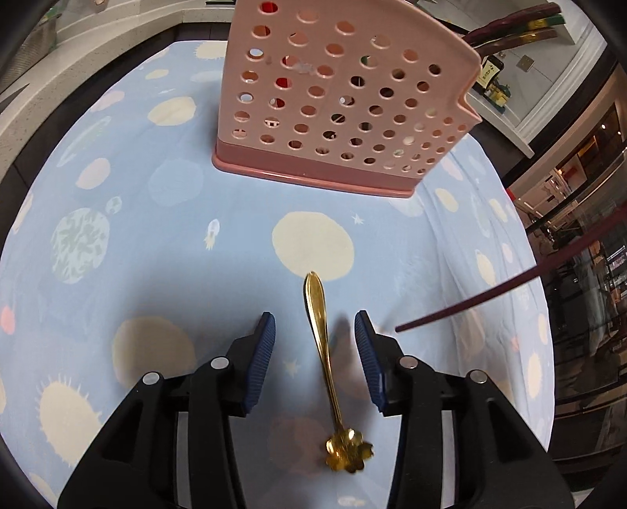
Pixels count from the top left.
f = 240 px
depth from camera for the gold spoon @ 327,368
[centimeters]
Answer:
Estimated at 12.2 cm.
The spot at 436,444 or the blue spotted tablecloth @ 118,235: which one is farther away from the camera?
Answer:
I think the blue spotted tablecloth @ 118,235.
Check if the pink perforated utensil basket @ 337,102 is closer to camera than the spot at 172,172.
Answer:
Yes
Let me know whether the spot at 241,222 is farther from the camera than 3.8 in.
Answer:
Yes
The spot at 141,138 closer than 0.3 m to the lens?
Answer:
Yes
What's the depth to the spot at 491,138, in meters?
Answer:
I'd estimate 0.642 m.
